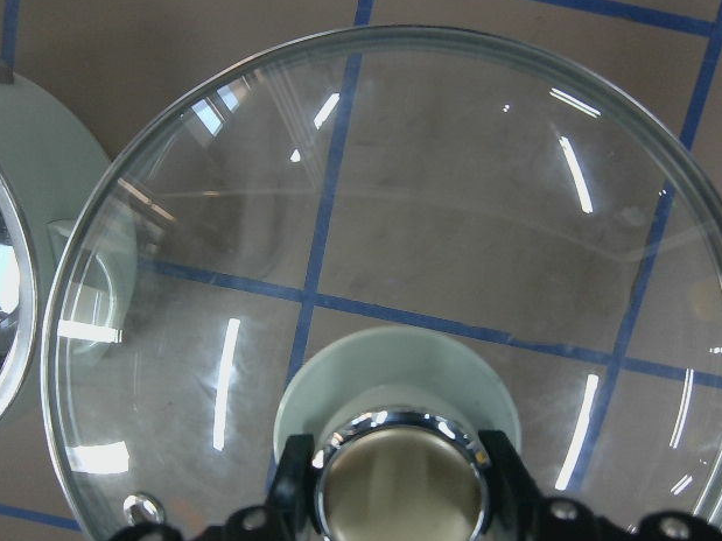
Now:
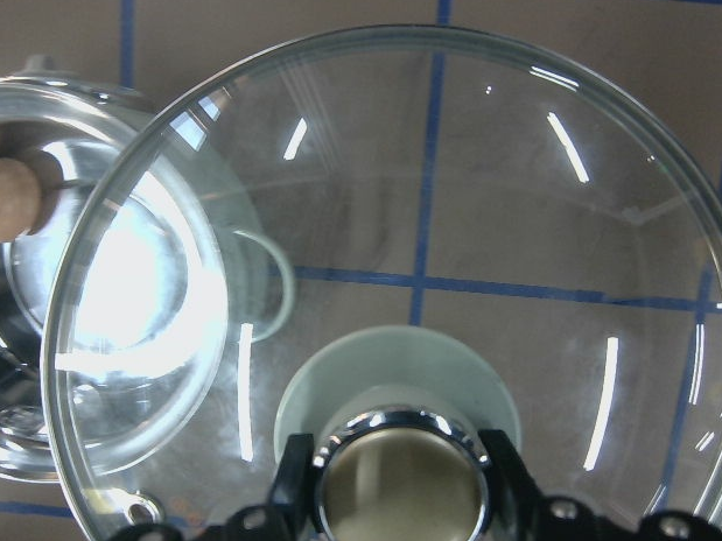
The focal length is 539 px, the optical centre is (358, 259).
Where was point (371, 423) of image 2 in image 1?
moved
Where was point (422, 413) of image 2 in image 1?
moved
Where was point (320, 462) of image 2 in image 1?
moved
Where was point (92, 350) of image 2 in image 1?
out of view
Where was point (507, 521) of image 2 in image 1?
on the gripper
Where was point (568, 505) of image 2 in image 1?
on the gripper
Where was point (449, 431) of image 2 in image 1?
moved
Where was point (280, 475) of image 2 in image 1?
on the gripper
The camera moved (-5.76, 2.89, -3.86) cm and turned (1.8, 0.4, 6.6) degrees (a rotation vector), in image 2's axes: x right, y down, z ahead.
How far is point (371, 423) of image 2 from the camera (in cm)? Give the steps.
In image 1: it moved, so can't triangulate
Depth ≈ 13.4 cm
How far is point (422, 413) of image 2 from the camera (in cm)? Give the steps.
In image 1: it moved, so can't triangulate
Depth ≈ 13.5 cm
